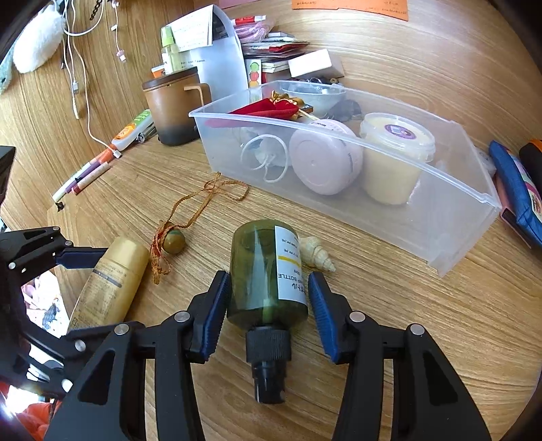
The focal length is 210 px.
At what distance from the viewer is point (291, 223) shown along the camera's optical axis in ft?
0.551

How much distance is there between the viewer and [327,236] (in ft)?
0.513

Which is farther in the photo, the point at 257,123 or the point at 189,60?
the point at 189,60

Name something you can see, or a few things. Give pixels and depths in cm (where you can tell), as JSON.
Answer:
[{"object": "pink jar", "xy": [325, 163], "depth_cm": 13.1}, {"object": "cream jar", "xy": [393, 162], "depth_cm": 9.8}, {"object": "seashell", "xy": [317, 258], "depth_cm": 13.0}, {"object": "clear plastic bin", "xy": [440, 217]}, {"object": "dark green bottle", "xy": [264, 271], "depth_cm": 9.6}, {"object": "red pouch", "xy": [268, 109]}]

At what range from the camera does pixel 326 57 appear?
0.228 m

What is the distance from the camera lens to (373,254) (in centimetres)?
14.1

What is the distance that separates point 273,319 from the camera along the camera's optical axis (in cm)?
8.7

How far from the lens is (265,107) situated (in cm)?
18.2

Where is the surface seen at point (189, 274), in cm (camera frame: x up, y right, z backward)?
(-3.6, -5.7, -14.3)

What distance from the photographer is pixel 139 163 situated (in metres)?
0.272

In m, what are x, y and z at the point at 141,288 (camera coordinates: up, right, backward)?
(-0.048, -0.097, -0.136)

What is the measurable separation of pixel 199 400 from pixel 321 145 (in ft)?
0.564

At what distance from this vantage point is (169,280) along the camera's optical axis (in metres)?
0.140

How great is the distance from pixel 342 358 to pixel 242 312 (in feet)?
0.158

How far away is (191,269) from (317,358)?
10.5 cm

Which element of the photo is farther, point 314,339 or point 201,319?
point 314,339

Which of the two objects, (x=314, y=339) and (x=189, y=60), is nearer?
(x=314, y=339)

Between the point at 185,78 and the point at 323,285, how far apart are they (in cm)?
29.8
